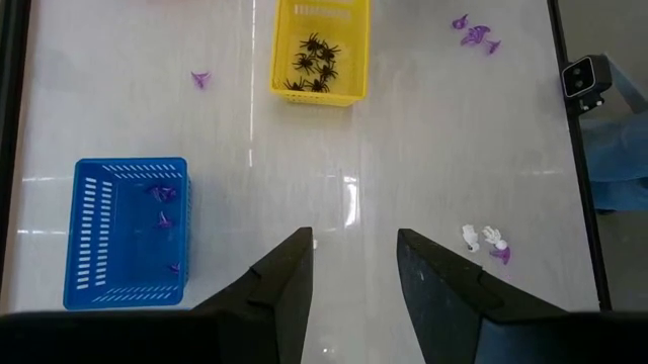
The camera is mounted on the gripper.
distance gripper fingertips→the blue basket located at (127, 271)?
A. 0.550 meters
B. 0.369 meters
B
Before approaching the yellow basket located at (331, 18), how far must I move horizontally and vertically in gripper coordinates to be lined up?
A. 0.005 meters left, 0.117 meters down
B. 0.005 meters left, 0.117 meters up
B
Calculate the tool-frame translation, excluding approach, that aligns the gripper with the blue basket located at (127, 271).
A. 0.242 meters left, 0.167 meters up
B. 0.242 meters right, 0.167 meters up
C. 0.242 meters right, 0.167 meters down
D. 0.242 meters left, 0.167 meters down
D
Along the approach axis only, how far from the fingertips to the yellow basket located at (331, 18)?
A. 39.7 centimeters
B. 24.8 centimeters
A
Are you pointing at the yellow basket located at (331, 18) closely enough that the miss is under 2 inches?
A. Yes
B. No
B
